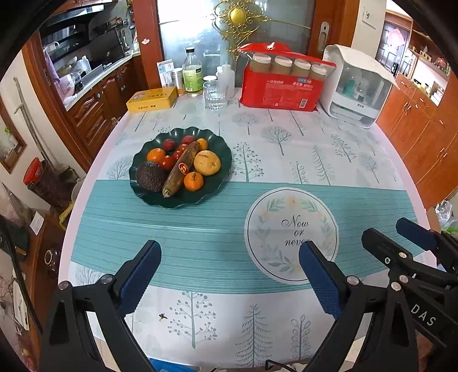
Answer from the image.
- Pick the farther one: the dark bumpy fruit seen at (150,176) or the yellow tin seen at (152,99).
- the yellow tin
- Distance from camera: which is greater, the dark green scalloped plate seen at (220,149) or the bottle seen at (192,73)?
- the bottle
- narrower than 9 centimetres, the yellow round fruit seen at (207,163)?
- yes
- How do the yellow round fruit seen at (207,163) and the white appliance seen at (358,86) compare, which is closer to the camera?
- the yellow round fruit
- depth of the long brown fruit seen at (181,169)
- 35.0 centimetres
